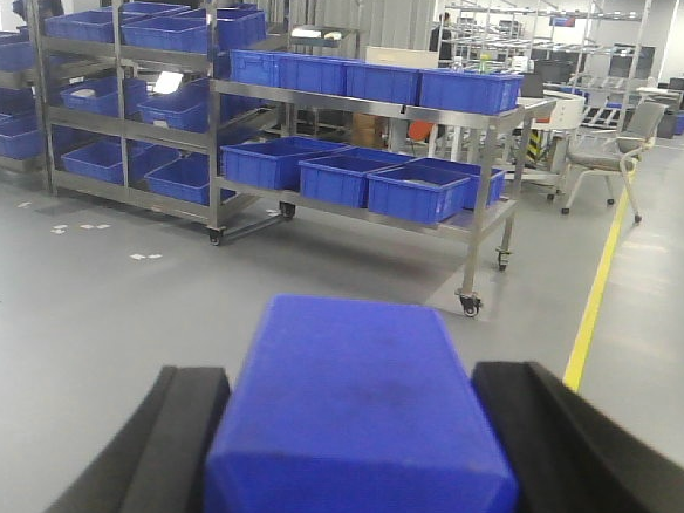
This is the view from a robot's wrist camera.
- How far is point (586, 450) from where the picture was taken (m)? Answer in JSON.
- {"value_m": 0.08}
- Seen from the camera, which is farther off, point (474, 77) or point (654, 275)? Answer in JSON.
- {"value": "point (654, 275)"}
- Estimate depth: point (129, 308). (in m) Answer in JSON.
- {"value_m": 2.33}
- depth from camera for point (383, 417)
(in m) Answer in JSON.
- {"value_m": 0.09}
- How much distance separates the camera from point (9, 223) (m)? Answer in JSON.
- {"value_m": 3.18}
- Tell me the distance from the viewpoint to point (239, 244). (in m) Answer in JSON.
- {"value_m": 3.12}
